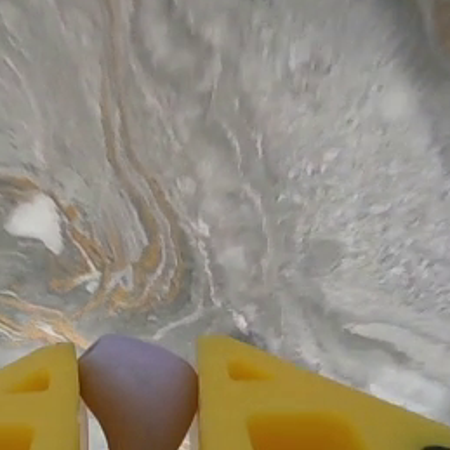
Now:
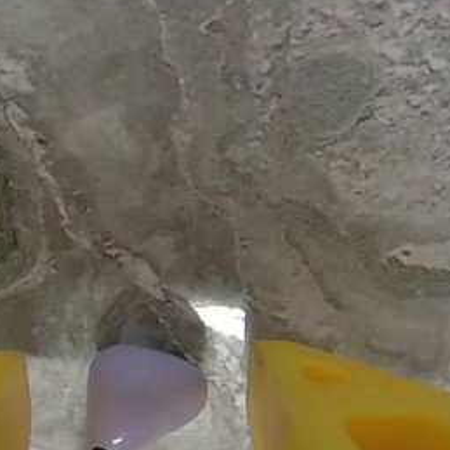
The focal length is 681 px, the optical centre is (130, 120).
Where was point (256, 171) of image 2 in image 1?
[293, 282]
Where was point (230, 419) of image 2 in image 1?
hidden
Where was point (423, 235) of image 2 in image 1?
[358, 319]
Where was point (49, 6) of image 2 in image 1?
[222, 205]
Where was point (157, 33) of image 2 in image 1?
[261, 221]
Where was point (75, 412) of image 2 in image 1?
hidden
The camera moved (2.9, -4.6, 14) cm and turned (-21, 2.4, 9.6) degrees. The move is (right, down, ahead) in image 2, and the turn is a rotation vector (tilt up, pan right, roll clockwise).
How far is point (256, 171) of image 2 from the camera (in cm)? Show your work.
Same point in image 1: (293, 282)
Lens distortion: small
With the camera's turn undone = (293, 282) rotated by (21, -2.4, -9.6) degrees = (265, 3)
Disparity in y = 3 - 171 = -168 px
Pixels from centre = 3 - 120 = -117 px
Depth = (focal length · move down - pixels from centre · move ahead) / disparity = (681 · (-4.6) - (-117) · 14) / (-168) = (-3132.6 - (-1638)) / (-168) = -1494.6 / (-168) = 8.9 cm
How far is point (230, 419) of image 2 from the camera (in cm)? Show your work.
Same point in image 1: hidden, so can't triangulate
Estimated depth ≈ 10.2 cm
